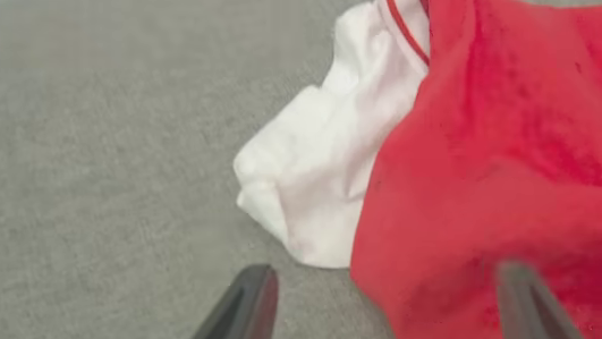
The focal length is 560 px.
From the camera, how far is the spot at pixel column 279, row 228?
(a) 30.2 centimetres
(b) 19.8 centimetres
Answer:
b
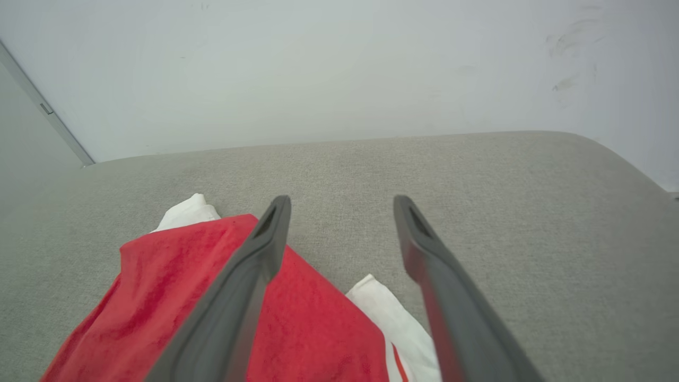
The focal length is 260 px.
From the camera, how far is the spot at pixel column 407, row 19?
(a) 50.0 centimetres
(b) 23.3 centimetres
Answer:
a
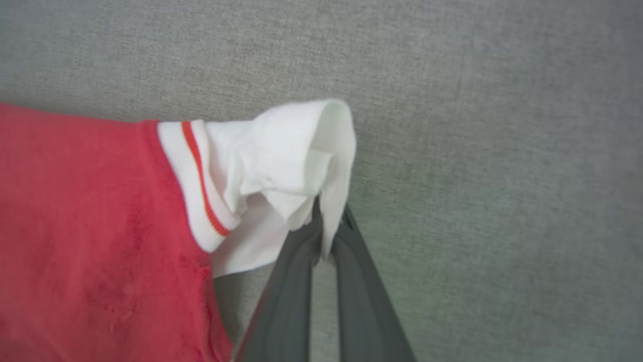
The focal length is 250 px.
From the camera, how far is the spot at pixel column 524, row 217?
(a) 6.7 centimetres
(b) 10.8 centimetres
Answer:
b
